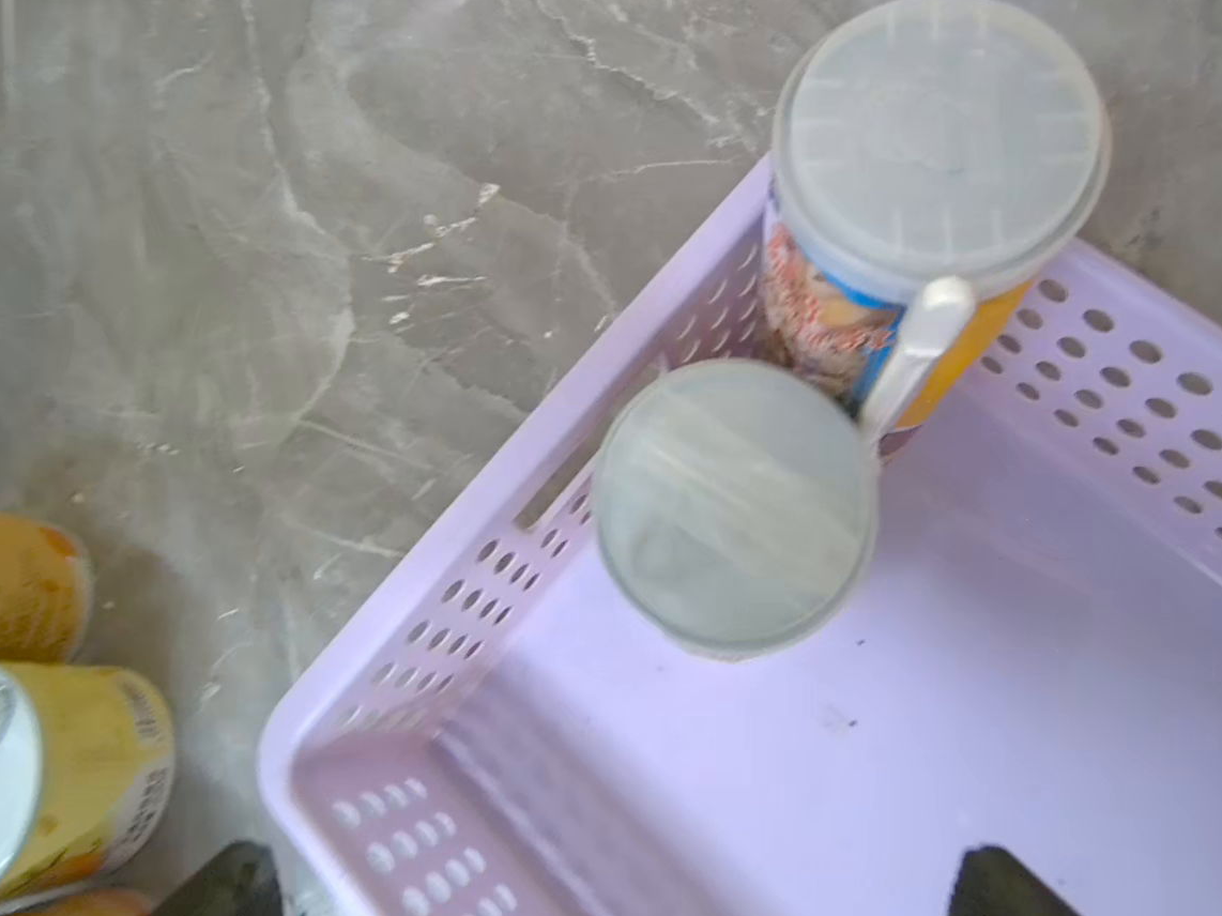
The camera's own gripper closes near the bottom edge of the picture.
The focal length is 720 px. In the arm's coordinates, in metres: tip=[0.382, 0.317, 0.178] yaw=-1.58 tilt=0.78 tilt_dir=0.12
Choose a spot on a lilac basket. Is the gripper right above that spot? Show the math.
Lilac basket: pixel (997, 715)
Spot straight below the gripper: (659, 784)
Error right in the picture ≈ 0.115 m
Error up in the picture ≈ 0.023 m
Picture right, in the arm's axes = (cos(yaw), sin(yaw)) = (cos(-1.58), sin(-1.58)) = (-0.009, -1.000)
Picture up, in the arm's axes = (-sin(yaw), cos(yaw)) = (1.000, -0.009)
Move = error right * picture right + error up * picture up = 0.115 * (-0.009, -1.000) + 0.023 * (1.000, -0.009) = (0.022, -0.115) m
Goal = tip + move = (0.382, 0.317) + (0.022, -0.115) = (0.404, 0.202) m
Distance to move = sqrt(0.022^2 + (-0.115)^2) = 0.117 m
Lined up (within 0.02 m)? 0.117 >= 0.02, so no
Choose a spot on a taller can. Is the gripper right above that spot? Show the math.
Taller can: pixel (935, 148)
Spot straight below the gripper: (659, 784)
Error right in the picture ≈ 0.064 m
Error up in the picture ≈ 0.123 m
Picture right, in the arm's axes = (cos(yaw), sin(yaw)) = (cos(-1.58), sin(-1.58)) = (-0.009, -1.000)
Picture up, in the arm's axes = (-sin(yaw), cos(yaw)) = (1.000, -0.009)
Move = error right * picture right + error up * picture up = 0.064 * (-0.009, -1.000) + 0.123 * (1.000, -0.009) = (0.122, -0.065) m
Goal = tip + move = (0.382, 0.317) + (0.122, -0.065) = (0.504, 0.252) m
Distance to move = sqrt(0.122^2 + (-0.065)^2) = 0.138 m
Lined up (within 0.02 m)? 0.138 >= 0.02, so no
